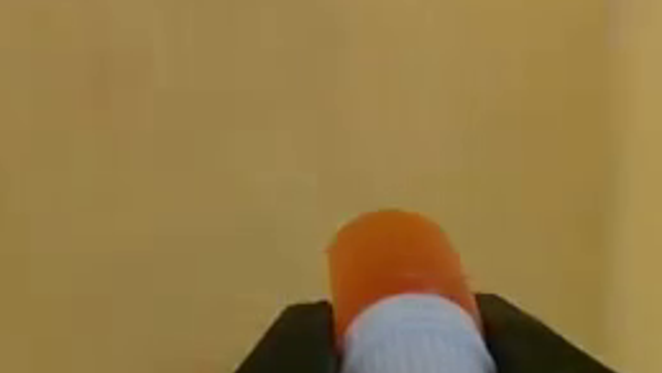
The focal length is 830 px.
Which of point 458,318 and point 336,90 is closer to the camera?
point 458,318

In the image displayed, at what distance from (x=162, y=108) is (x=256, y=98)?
1.9 cm

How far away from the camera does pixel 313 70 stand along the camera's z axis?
17.0 centimetres

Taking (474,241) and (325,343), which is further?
(474,241)

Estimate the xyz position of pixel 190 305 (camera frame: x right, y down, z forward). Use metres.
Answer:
(-0.030, 0.025, 0.178)

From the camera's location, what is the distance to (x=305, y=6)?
16.8 cm

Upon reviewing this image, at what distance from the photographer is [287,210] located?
0.575 ft

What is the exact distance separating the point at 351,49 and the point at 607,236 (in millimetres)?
69

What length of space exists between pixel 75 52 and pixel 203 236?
0.046 metres

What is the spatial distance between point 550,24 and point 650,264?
0.190 feet

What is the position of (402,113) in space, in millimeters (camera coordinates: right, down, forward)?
(15, -15, 173)

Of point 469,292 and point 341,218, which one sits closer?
point 469,292

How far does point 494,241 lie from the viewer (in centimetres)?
18.0

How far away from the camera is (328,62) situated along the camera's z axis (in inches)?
6.70

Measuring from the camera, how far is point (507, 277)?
0.597ft

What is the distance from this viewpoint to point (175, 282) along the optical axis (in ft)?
0.579

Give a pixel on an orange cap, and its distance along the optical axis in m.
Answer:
[394,256], 0.100 m

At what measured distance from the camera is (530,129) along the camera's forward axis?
17.6 cm
